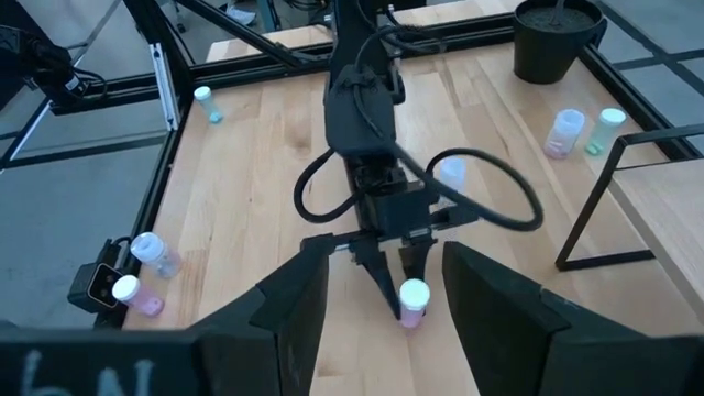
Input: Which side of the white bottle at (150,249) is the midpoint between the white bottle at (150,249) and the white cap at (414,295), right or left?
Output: right
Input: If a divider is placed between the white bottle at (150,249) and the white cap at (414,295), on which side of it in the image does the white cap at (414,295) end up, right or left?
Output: right
